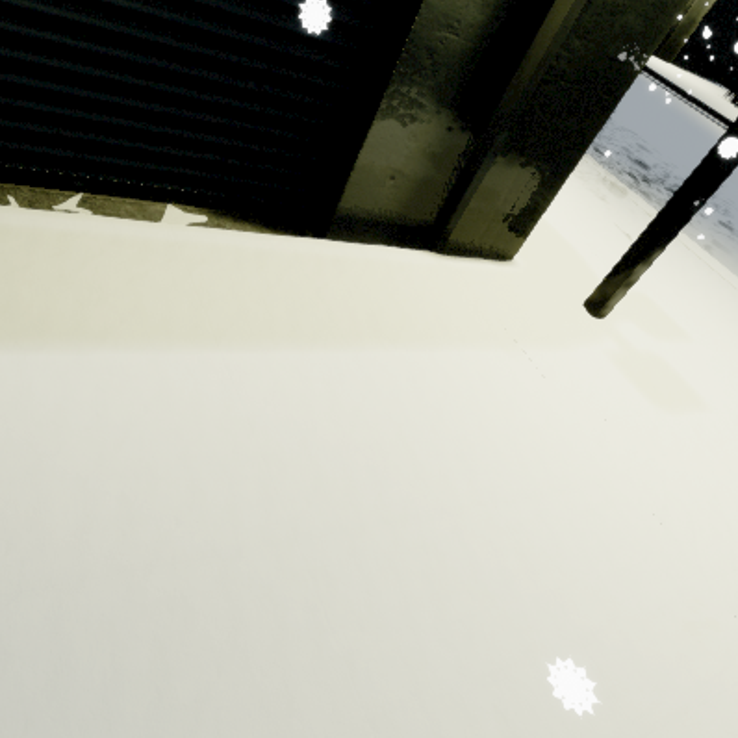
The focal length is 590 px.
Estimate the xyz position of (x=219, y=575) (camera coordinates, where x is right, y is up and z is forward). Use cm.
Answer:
(-62, -86, 234)

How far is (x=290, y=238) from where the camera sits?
4558mm

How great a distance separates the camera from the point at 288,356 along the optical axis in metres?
3.54

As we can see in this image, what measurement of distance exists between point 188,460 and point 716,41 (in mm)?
38522

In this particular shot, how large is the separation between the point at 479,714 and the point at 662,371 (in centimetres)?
407

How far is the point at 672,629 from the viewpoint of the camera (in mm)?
3225

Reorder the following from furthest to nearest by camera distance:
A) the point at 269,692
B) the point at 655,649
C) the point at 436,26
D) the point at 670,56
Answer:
1. the point at 670,56
2. the point at 436,26
3. the point at 655,649
4. the point at 269,692

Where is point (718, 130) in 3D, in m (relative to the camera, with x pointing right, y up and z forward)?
(11.92, 8.07, 22.42)

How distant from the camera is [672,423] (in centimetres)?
489

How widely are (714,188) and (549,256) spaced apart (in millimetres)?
1656

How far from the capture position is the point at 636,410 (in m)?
4.84

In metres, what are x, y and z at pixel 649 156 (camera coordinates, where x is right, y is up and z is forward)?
(6.11, 4.59, 14.13)

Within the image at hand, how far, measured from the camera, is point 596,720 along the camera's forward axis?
8.55 ft

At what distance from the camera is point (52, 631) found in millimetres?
1922

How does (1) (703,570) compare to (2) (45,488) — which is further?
(1) (703,570)

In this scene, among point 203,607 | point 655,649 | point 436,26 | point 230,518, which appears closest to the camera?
point 203,607

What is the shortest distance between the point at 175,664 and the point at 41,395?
53.8 inches

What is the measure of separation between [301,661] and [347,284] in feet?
9.19

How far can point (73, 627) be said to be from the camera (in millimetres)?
1960

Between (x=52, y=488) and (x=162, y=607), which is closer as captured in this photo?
(x=162, y=607)

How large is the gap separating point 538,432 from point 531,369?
2.34 feet

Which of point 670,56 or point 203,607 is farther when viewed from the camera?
point 670,56

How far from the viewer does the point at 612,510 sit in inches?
148
